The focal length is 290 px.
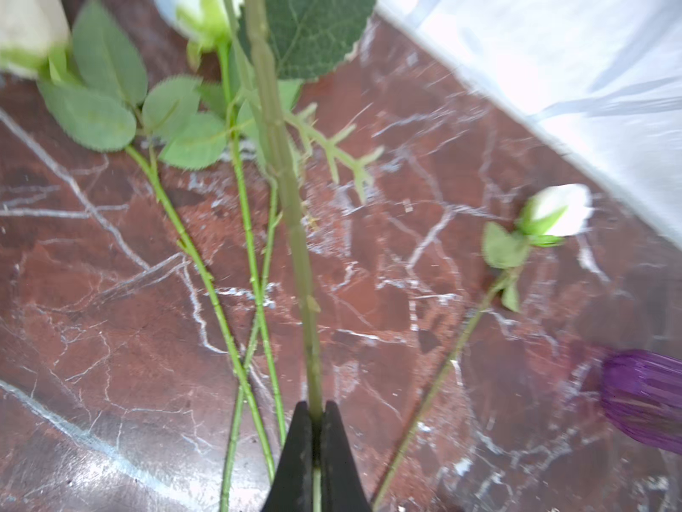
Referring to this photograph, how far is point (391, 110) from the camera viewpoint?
0.950 feet

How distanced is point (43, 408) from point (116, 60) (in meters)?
0.224

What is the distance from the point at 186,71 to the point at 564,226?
38.5 centimetres

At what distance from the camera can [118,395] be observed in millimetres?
189

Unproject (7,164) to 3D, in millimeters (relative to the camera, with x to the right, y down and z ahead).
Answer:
(-218, -56, 169)

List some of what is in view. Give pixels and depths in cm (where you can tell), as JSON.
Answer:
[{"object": "white bud", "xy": [561, 210], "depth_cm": 31.8}, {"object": "thick olive-green flower stem", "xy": [286, 199]}]

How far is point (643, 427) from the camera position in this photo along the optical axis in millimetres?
380

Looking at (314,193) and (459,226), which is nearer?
(314,193)

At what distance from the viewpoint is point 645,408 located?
0.371 metres

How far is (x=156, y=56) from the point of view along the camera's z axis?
0.675ft

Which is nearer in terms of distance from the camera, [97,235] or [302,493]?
[302,493]

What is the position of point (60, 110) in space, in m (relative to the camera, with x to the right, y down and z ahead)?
(-0.180, -0.087, 0.168)

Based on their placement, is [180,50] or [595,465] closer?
[180,50]

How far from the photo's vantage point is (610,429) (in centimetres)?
41.4

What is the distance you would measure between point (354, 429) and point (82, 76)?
0.328 metres

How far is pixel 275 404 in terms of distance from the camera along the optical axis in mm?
233

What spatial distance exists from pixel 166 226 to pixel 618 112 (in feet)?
1.656

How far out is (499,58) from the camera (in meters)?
0.345
